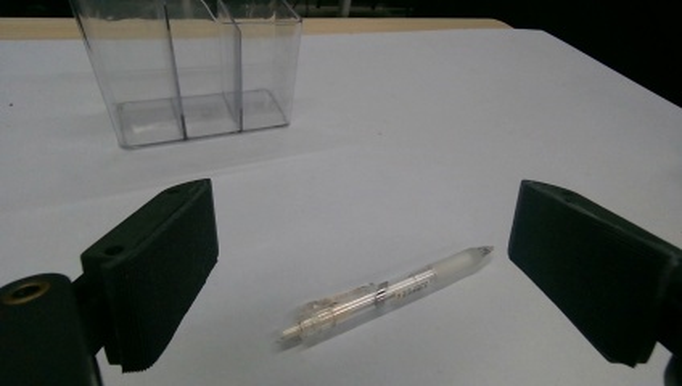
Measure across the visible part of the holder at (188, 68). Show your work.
Real size ~ 12.7 cm
Edge pixels: (95, 73), (295, 73)
Apparent size = 295 - 95 = 200 px
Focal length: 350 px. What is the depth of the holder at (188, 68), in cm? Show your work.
Depth = focal length * real size / apparent size = 350 * 12.7 / 200 = 22.2 cm
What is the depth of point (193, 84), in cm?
23.5
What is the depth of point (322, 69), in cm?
36.6
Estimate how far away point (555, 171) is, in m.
0.305
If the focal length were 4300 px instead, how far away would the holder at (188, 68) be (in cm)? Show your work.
Depth = focal length * real size / apparent size = 4300 * 12.7 / 200 = 273.1 cm
